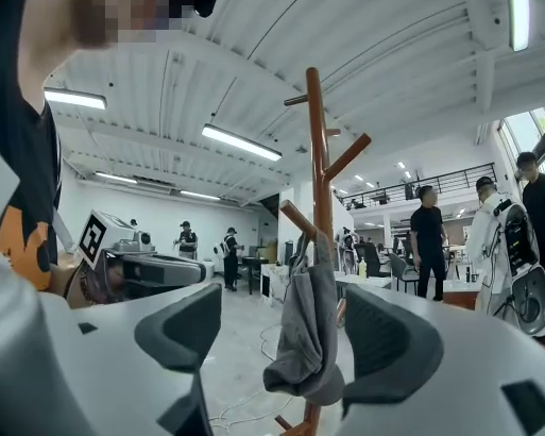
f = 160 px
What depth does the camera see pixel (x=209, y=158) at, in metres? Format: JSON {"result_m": 2.81}
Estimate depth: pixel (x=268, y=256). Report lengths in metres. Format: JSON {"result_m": 4.21}
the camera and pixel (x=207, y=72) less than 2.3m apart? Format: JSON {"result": true}
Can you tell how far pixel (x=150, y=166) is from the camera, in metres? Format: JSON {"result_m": 3.44}
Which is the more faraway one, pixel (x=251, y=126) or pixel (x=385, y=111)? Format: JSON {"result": "pixel (x=251, y=126)"}
